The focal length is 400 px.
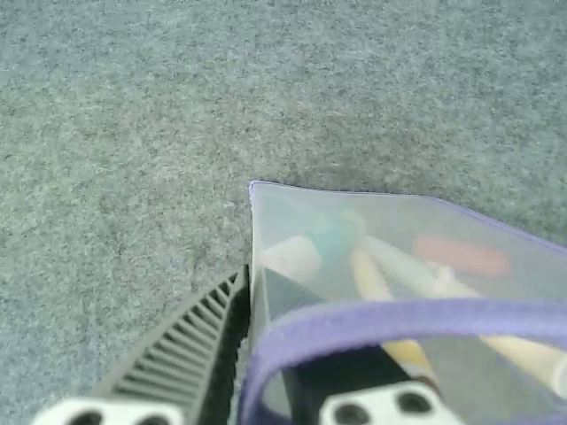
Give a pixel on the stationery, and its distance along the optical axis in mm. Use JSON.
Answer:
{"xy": [372, 266], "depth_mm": 252}

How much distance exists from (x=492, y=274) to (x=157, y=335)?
21.5 cm

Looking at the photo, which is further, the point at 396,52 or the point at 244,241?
the point at 396,52

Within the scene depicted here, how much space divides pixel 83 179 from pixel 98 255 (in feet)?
0.187

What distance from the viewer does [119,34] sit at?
1.046ft

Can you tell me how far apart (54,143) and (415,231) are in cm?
26.1

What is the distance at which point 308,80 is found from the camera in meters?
0.314

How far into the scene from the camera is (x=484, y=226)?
0.913ft

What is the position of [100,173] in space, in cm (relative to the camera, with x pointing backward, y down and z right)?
(-28.5, -2.8, -12.9)

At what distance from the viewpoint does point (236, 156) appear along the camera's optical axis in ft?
0.961

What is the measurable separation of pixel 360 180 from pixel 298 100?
0.079 meters

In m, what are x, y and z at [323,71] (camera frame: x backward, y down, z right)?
(-0.317, -0.112, 0.033)

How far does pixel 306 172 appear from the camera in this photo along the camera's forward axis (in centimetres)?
29.1

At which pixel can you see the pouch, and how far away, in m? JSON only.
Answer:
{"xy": [399, 257], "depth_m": 0.254}

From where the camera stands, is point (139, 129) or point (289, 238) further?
point (139, 129)

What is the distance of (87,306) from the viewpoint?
0.849ft

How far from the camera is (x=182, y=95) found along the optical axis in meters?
0.306

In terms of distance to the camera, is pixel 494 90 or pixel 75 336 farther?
pixel 494 90

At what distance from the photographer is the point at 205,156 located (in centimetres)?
29.2
